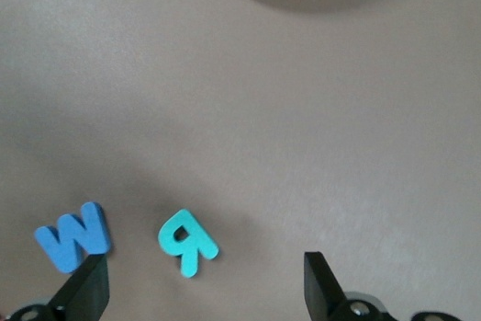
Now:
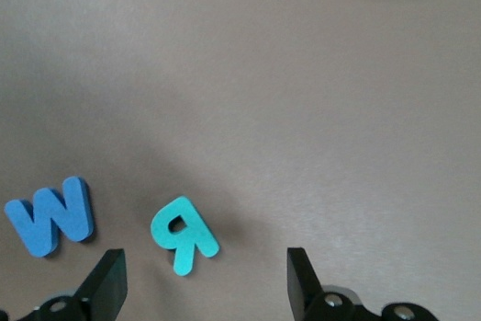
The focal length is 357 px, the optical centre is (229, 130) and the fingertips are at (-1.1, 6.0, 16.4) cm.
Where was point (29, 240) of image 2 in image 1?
[58, 259]
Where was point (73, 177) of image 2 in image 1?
[89, 203]
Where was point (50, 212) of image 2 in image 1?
[72, 233]
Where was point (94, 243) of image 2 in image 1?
[112, 257]
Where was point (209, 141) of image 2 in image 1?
[202, 159]
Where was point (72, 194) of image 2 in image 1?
[89, 217]
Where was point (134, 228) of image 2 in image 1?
[145, 240]
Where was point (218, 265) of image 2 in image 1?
[221, 266]
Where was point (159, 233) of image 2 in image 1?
[166, 243]
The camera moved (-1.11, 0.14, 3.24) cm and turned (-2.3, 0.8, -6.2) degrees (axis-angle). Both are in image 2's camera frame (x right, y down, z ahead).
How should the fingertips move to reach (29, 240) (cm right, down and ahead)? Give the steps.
In image 1: (58, 259)
Lens distortion: small
Corrected for the turn = (58, 259) rotated by (2.3, -0.8, 6.2) degrees = (42, 225)
Disparity in y = 225 - 240 = -15 px
Pixels from centre = 225 - 130 = 95 px
Depth = (focal length · move down - pixels from centre · move ahead) / disparity = (357 · 0.14 - 95 · 3.24) / (-15) = (49.98 - 307.8) / (-15) = -257.82 / (-15) = 17.2 cm
Right of the camera ≈ -9.8 cm
Down from the camera ≈ 5.4 cm
Offset = (right, down, depth) - fingertips = (-9.8, 5.4, 17.2) - (-1.1, 6.0, 16.4) = (-8.7, -0.6, 0.8) cm
Is that point where the fingertips would close? no
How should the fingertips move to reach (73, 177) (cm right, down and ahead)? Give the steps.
In image 1: (89, 203)
Lens distortion: small
Corrected for the turn = (89, 203) rotated by (2.3, -0.8, 6.2) degrees = (78, 173)
Disparity in x = 78 - 73 = 5 px, too small to triangulate
Estimated depth ≈ 17.8 cm
Right of the camera = (x - centre x) · depth / focal length = (73 - 229) · 17.8 / 357 = -7.8 cm
Down from the camera = (y - centre y) · depth / focal length = (177 - 130) · 17.8 / 357 = 2.3 cm
Offset = (right, down, depth) - fingertips = (-7.8, 2.3, 17.8) - (-1.1, 6.0, 16.4) = (-6.7, -3.7, 1.4) cm
Is that point where the fingertips would close? no
